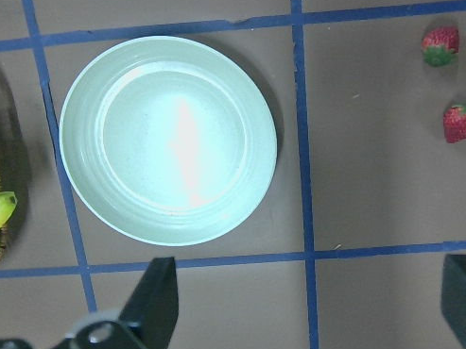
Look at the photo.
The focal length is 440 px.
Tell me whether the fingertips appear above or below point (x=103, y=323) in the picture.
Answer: Above.
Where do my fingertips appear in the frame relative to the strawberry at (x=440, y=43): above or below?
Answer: Below.
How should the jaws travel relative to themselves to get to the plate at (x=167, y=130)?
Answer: Left 0.121 meters, up 0.010 meters, forward 0.263 meters.
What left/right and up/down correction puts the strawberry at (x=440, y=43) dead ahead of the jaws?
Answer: Right 0.121 meters, up 0.088 meters.
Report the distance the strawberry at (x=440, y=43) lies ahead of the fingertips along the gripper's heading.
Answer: 0.239 meters.
